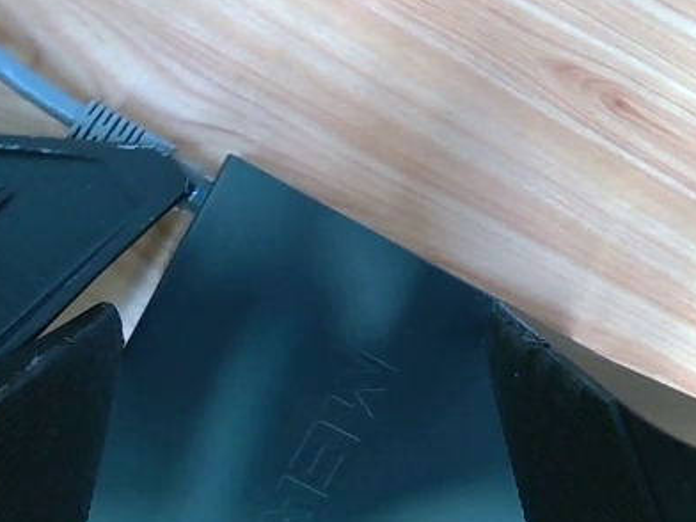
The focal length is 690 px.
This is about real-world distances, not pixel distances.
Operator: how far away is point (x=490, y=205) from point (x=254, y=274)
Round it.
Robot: Approx. 7 cm.
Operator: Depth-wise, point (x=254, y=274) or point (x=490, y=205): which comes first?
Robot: Point (x=254, y=274).
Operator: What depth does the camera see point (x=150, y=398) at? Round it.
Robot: Approx. 15 cm.
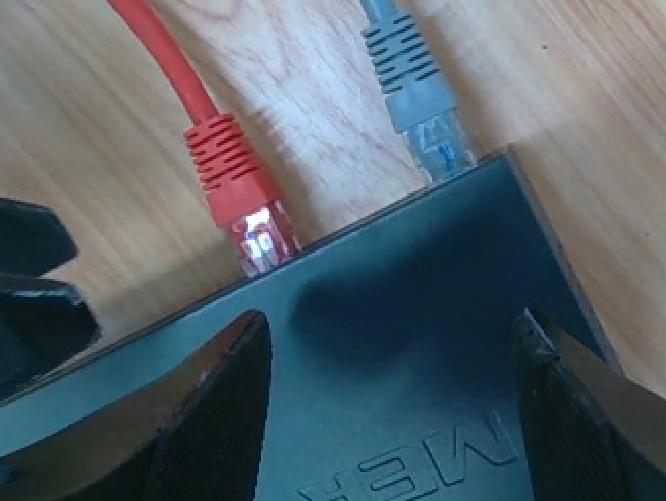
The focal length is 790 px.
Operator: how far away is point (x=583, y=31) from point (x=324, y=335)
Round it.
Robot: Approx. 8 cm.
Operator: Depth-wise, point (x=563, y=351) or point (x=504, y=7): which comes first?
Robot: Point (x=563, y=351).
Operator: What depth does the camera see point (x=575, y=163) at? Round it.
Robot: Approx. 16 cm.
